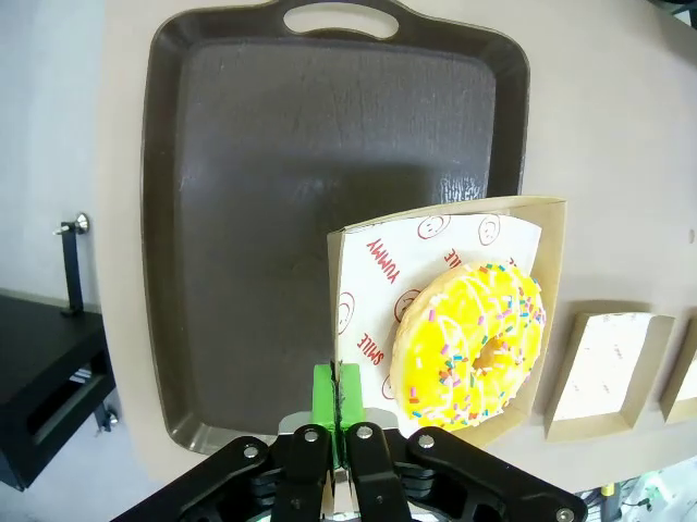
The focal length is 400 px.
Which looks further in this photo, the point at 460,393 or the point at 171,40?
the point at 171,40

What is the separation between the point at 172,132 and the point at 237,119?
56 mm

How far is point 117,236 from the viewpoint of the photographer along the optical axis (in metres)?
0.31

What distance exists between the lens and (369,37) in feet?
0.86

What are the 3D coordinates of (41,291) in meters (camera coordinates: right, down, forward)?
(-1.187, 0.099, 1.204)

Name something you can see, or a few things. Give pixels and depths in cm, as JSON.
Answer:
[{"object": "liner", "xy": [370, 273], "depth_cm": 15.4}]

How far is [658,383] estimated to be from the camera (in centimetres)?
36.1

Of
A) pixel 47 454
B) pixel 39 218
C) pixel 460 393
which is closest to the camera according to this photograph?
pixel 460 393

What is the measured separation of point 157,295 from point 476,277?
0.26 metres

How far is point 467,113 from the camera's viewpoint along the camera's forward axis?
0.923ft

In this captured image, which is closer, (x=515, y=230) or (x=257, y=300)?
(x=515, y=230)

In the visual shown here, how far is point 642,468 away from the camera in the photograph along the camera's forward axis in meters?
0.40

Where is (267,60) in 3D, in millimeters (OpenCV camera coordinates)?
(-62, -158, 271)

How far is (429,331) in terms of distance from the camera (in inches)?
6.23

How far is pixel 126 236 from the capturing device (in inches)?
12.18

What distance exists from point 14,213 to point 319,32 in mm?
1527

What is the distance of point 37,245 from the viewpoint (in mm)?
1155

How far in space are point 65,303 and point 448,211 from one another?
1.53 meters
